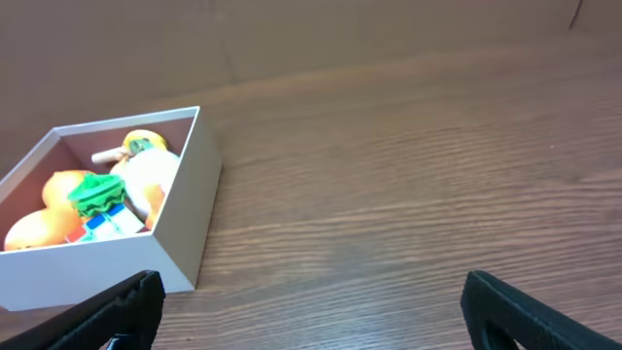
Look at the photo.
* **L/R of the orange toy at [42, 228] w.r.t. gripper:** left
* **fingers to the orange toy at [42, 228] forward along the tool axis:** 16.9 centimeters
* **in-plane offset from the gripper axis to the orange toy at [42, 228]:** left by 24.8 centimeters; down by 9.6 centimeters
